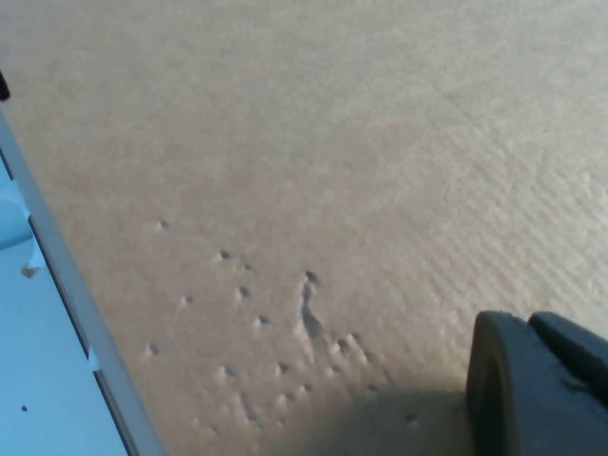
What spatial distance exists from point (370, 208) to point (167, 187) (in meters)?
0.049

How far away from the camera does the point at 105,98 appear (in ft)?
0.513

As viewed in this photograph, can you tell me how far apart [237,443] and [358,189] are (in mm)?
67

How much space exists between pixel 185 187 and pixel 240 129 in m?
0.024

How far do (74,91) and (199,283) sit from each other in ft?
0.234

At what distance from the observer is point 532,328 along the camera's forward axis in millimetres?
106

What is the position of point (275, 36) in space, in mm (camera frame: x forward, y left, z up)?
(176, 7, 61)

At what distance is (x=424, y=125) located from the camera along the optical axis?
6.21 inches

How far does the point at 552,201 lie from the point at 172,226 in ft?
0.308

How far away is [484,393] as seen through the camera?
105mm

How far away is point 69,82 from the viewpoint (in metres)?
0.160

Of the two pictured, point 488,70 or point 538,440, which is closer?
point 538,440

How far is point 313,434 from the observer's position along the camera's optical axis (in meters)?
0.109

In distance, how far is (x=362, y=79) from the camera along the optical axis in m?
0.167

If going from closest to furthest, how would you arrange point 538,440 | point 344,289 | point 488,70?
point 538,440 → point 344,289 → point 488,70

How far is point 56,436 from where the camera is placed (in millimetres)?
373

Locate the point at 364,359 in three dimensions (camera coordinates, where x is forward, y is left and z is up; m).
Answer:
(0.117, -0.014, -0.025)

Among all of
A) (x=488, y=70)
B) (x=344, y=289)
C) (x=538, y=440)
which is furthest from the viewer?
(x=488, y=70)

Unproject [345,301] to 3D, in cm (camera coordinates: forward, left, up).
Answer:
(12.4, -1.0, -1.4)

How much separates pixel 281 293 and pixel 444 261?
39mm

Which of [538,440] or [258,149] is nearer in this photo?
[538,440]

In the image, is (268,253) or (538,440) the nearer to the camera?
(538,440)

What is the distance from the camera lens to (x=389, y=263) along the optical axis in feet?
0.430
